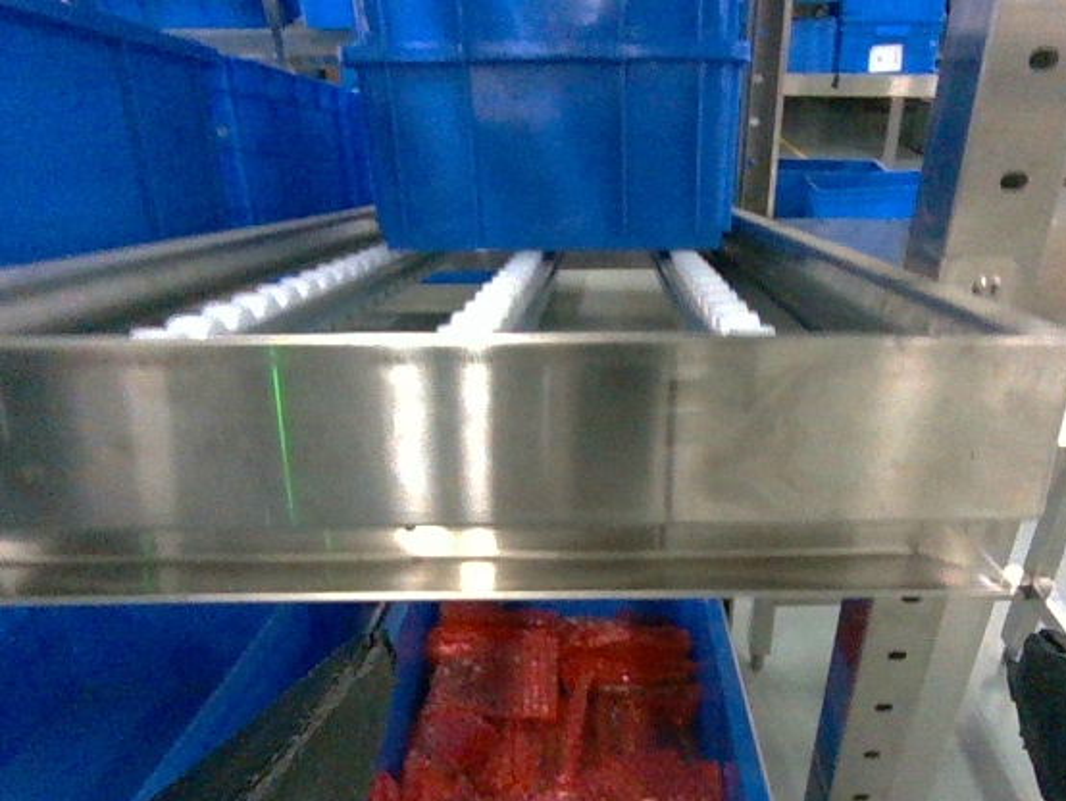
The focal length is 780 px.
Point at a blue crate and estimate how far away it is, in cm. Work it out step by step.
Location: (535, 124)
Opposite edges: (368, 125), (736, 125)
Size in the image = 736 - 368 = 368 px
Actual size ~ 31.9 cm
Distance from the camera = focal length * actual size / size in the image = 780 * 31.9 / 368 = 67.6 cm
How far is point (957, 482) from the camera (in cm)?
27.1
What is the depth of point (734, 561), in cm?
30.2
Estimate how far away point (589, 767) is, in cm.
72.7
